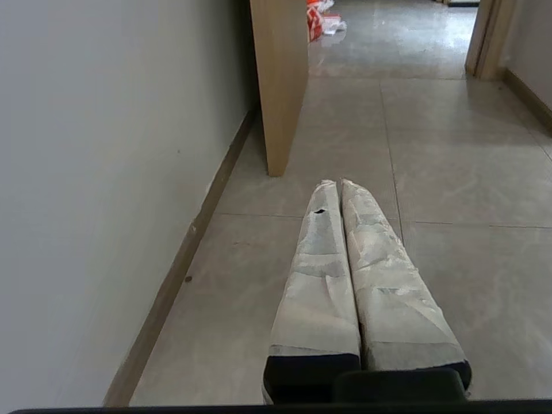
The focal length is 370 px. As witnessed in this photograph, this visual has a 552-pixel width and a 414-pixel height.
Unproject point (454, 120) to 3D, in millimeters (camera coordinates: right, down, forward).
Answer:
(799, -388, 1621)

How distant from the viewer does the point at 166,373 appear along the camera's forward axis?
2.657 feet

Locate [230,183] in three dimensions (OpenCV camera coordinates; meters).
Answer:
(-0.159, -0.083, 1.345)

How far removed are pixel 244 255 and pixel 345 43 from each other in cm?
205.1

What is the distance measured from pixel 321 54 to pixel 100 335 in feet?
7.210

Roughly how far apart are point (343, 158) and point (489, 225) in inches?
22.45

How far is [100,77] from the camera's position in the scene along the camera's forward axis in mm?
664

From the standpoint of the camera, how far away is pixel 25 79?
515mm

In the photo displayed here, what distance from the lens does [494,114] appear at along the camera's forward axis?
64.49 inches

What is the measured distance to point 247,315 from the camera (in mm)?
908

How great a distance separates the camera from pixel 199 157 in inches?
44.37

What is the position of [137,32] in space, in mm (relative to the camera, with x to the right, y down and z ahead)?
(-273, -347, 770)

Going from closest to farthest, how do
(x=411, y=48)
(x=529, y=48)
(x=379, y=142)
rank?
(x=379, y=142) < (x=529, y=48) < (x=411, y=48)

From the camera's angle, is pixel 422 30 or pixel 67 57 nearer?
pixel 67 57

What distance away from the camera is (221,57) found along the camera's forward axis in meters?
1.280

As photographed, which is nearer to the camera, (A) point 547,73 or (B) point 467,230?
(B) point 467,230

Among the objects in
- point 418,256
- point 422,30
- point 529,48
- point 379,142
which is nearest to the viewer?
point 418,256

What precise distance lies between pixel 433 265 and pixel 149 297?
71.9cm

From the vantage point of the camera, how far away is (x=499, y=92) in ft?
5.980

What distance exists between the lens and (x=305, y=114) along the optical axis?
1748mm

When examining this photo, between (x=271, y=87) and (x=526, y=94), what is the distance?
52.54 inches

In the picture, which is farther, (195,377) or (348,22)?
(348,22)

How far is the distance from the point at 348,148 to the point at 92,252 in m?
1.069
